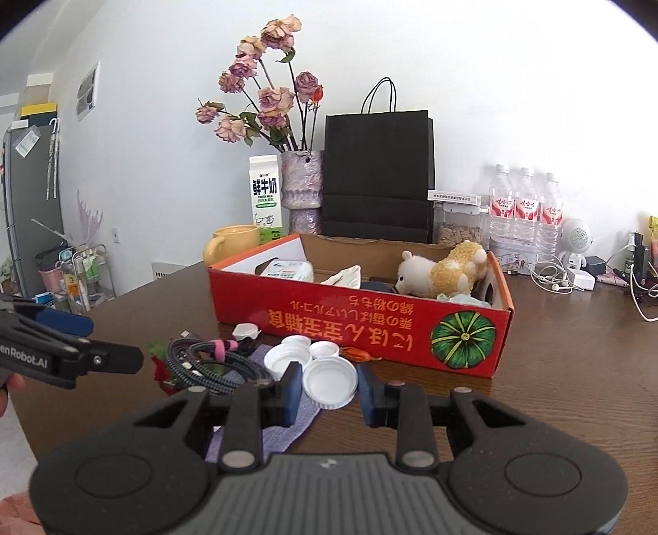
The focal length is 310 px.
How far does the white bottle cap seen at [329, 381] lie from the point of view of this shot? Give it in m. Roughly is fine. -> 0.14
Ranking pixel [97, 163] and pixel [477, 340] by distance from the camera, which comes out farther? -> pixel [97, 163]
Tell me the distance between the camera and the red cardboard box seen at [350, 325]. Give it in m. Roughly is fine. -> 0.29
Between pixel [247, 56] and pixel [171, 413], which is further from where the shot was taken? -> pixel [247, 56]
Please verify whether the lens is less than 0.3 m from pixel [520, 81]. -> No
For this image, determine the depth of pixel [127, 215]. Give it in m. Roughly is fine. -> 1.28
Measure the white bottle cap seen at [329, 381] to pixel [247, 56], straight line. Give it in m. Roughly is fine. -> 0.71
